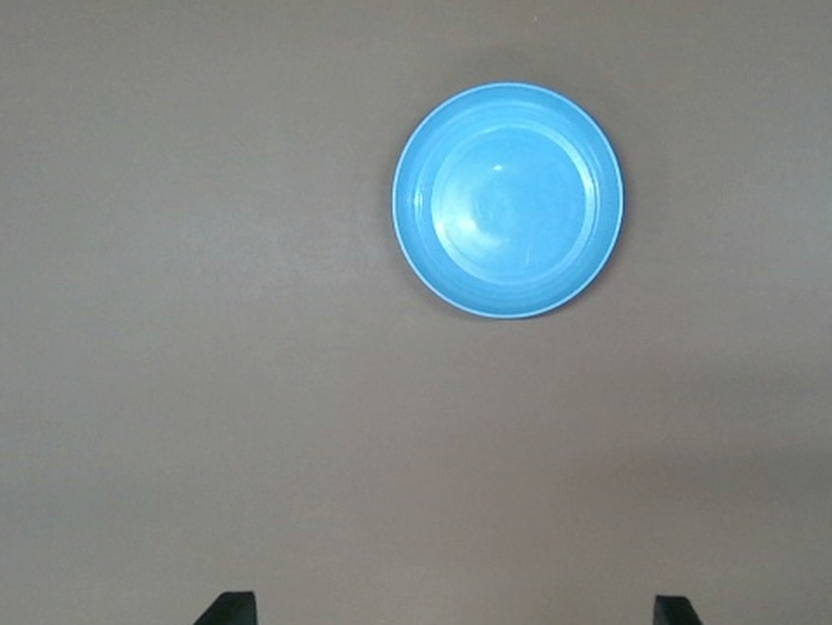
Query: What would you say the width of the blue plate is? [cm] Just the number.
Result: 19.8
